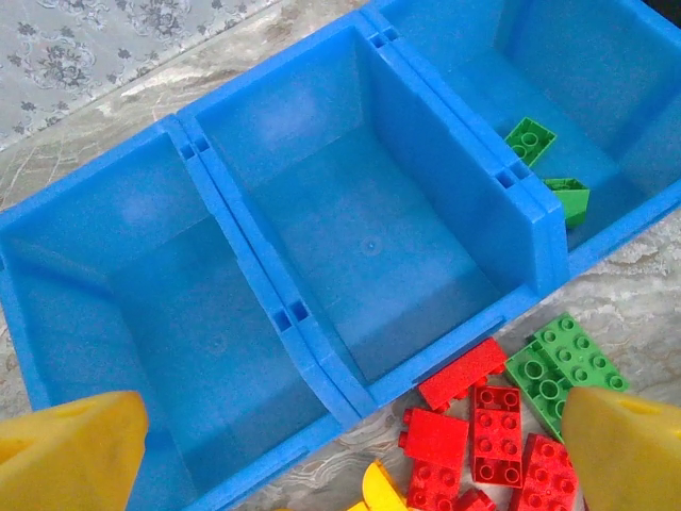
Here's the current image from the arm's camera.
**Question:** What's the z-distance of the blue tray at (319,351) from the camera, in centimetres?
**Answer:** 22.5

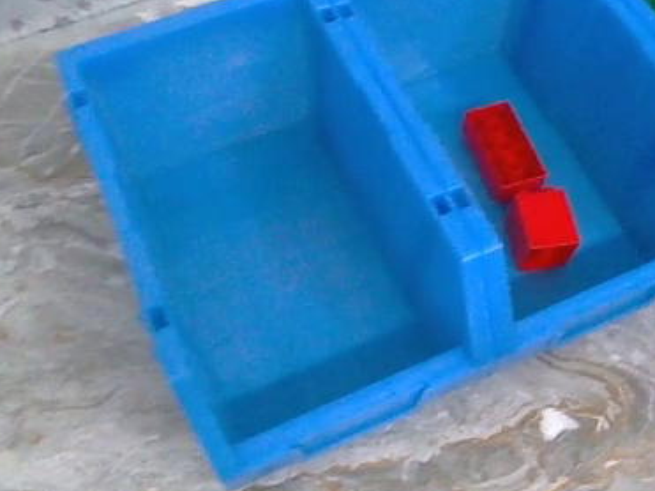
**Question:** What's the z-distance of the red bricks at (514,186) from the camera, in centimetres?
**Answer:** 43.7

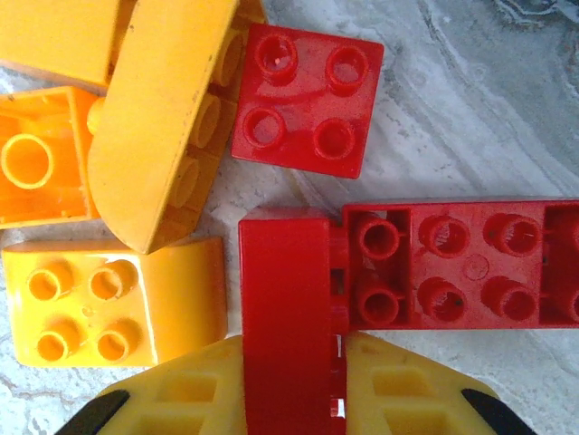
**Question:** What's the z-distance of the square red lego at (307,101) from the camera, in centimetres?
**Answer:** 8.2

